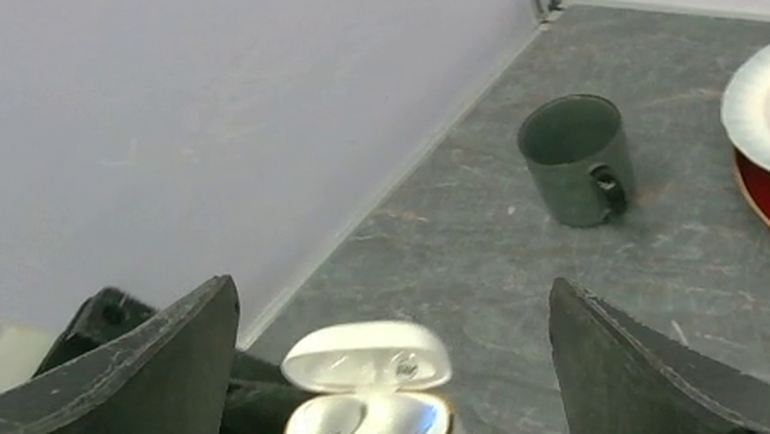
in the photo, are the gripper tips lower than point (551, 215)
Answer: yes
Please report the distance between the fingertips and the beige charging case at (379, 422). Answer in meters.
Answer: 0.061 meters
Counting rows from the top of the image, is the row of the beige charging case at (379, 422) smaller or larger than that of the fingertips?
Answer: larger
